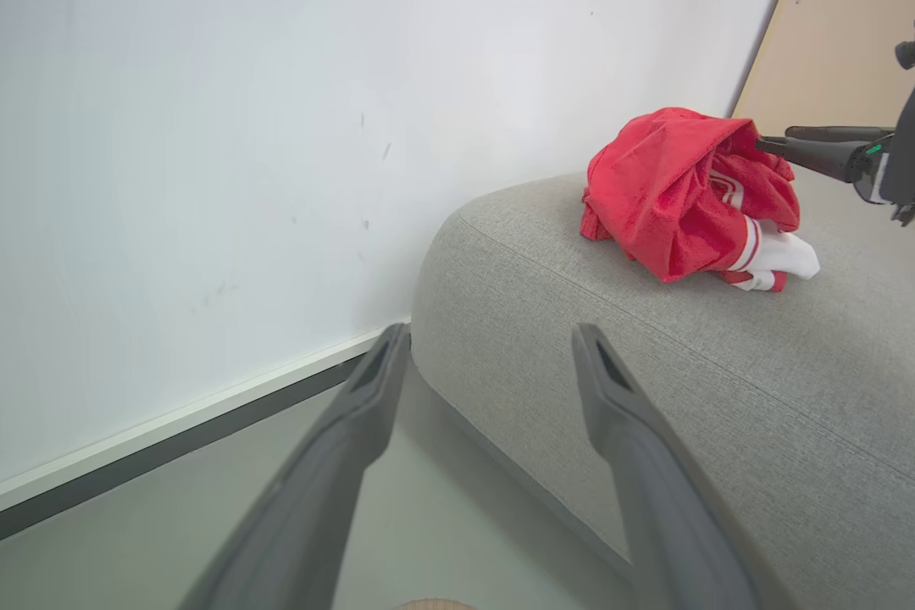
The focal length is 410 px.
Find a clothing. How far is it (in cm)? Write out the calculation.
Location: (673, 195)
Opposite edges: (586, 185), (800, 208)
Span in the image = √((800 − 586)² + (208 − 185)²) = 215 px
True span ≈ 17.6 cm
Distance from the camera = focal length × true span ÷ span in the image = 410 × 17.6 ÷ 215 = 33.6 cm
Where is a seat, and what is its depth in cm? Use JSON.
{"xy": [707, 398], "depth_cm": 30.5}
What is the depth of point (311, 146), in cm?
43.2
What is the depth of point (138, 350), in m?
0.401
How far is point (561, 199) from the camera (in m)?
0.458
